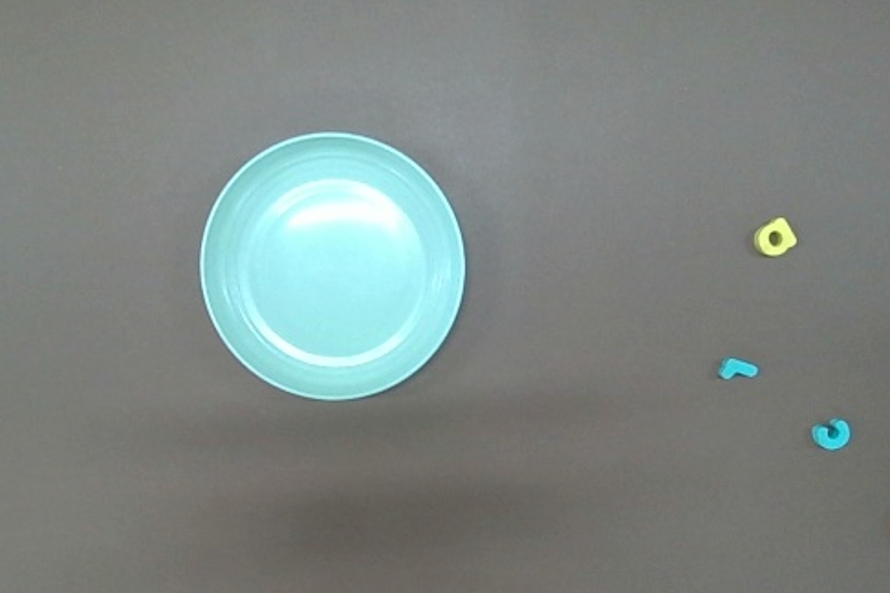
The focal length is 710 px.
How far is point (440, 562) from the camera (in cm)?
58.9
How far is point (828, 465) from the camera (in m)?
0.56
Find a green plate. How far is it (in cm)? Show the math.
Pixel: (332, 257)
Edges: (332, 134), (332, 398)
Size in pixels = 398 - 134 = 264 px
True size ~ 19.7 cm
Depth = focal length * true size / size in pixels = 710 * 19.7 / 264 = 53.0 cm
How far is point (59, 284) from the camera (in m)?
0.57
